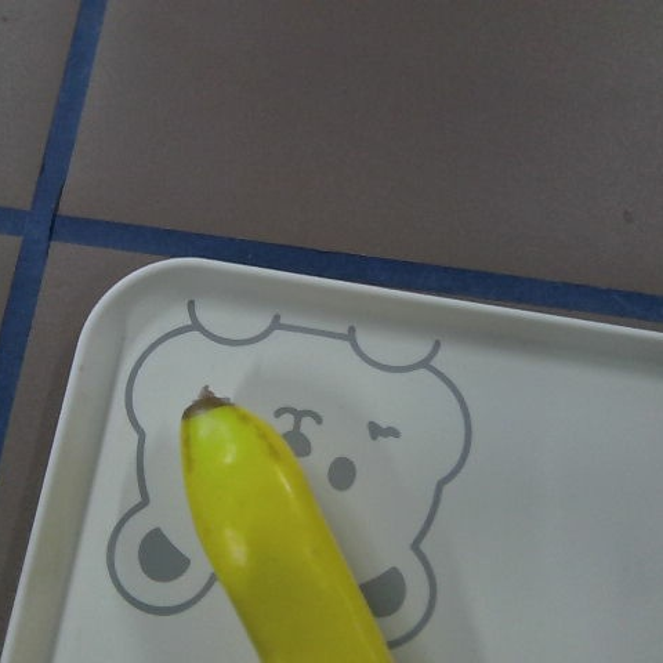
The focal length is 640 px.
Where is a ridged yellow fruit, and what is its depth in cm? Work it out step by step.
Location: (276, 558)
Edge pixels: (213, 565), (321, 513)
Size in the image = √((321 − 213)² + (565 − 513)²) = 120 px
Actual size ≈ 3.2 cm
Distance = focal length × actual size ÷ size in the image = 640 × 3.2 ÷ 120 = 17.1 cm
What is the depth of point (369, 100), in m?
0.236
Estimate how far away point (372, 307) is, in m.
0.214
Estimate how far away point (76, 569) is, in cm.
19.7
